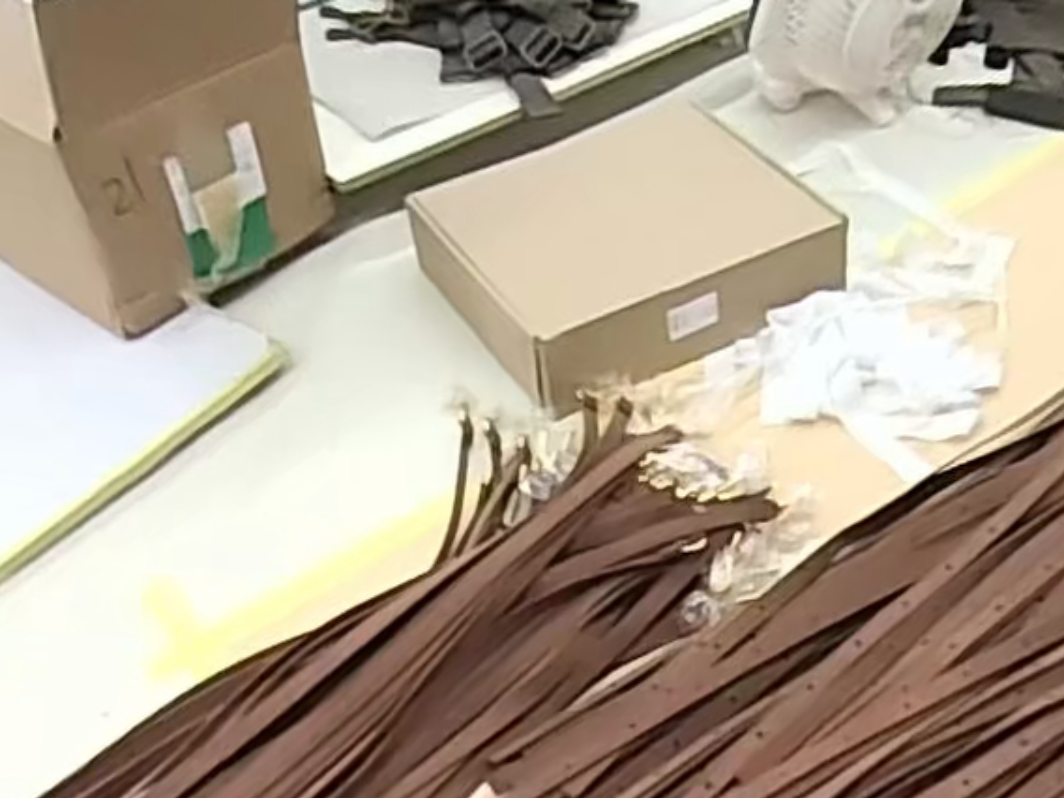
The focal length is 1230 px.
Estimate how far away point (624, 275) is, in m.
1.12
